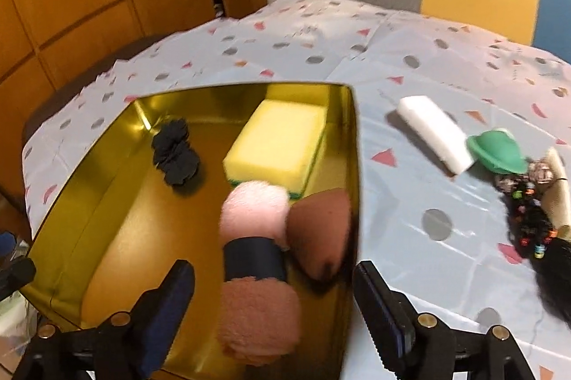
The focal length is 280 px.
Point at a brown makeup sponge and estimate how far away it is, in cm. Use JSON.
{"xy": [320, 232], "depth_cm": 17.2}
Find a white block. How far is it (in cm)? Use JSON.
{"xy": [436, 133], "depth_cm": 23.2}
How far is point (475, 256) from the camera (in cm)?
18.1
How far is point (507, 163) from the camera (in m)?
0.190
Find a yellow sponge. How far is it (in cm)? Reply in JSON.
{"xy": [275, 147], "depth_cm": 23.3}
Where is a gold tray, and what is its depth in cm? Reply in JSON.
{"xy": [96, 192], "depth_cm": 27.0}
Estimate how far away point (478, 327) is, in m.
0.146
